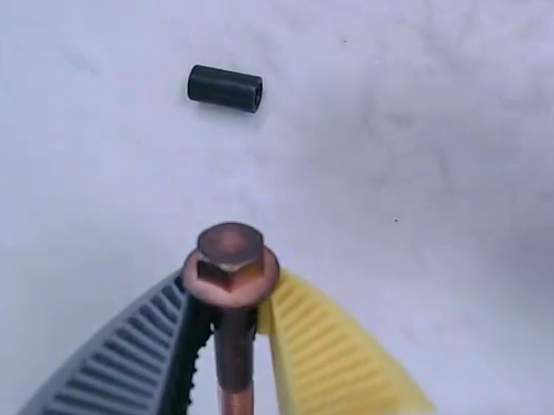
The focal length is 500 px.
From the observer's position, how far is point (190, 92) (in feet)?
0.81

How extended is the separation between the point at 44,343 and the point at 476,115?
28.0 centimetres

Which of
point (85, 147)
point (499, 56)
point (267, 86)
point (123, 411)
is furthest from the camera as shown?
point (85, 147)

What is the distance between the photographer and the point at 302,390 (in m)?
0.09

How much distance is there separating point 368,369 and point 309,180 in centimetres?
17.2

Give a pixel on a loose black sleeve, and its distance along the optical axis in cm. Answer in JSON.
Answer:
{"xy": [225, 89], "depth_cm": 24.1}

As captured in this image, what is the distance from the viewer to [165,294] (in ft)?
0.35

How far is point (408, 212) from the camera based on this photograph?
247mm

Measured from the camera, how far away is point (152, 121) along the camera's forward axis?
26.9 centimetres

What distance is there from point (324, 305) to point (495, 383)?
18.9 centimetres

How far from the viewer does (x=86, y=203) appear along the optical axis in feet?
0.94

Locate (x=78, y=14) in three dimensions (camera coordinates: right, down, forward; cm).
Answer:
(-10.9, -10.6, 26.7)

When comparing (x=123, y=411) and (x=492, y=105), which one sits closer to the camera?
(x=123, y=411)

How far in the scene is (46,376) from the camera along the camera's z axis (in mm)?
312

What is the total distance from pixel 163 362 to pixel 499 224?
0.20 meters

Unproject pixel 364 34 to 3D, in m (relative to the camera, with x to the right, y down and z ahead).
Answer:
(0.042, -0.083, 0.238)

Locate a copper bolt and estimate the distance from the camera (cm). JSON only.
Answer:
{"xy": [232, 340], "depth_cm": 11.5}

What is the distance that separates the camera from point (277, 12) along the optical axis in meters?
0.24
